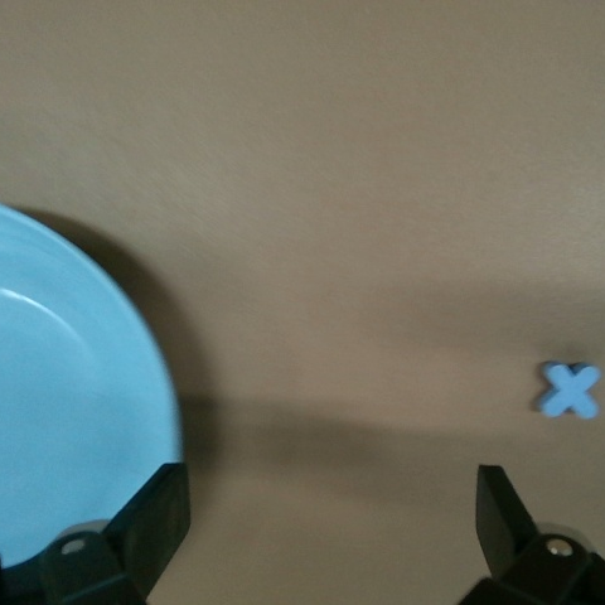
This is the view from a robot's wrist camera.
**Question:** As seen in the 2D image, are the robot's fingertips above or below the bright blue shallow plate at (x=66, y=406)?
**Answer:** below

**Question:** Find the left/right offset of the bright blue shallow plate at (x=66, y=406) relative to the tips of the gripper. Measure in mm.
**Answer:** left 125 mm

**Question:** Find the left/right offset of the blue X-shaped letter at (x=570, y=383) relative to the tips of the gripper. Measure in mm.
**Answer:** right 103 mm

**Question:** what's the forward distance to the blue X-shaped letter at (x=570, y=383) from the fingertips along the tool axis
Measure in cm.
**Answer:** 5.6 cm

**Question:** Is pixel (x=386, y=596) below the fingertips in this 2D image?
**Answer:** yes

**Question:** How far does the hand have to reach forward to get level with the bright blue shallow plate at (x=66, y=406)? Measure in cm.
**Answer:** 5.8 cm

